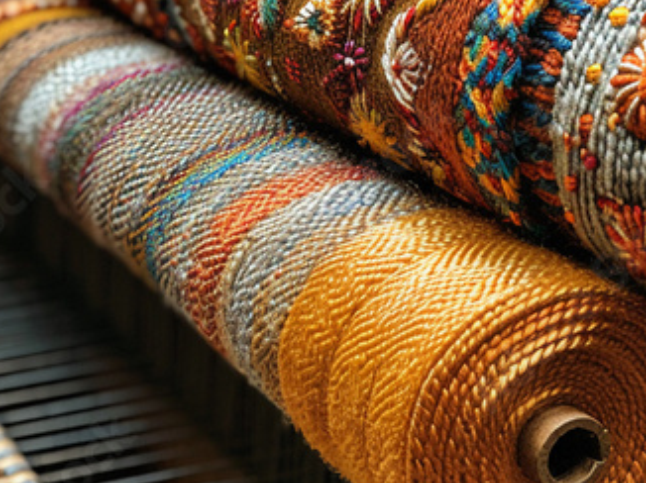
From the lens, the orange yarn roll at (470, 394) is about 79 cm away.
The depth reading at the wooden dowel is 82 cm.
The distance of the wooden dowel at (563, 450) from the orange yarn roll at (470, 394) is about 6 cm.
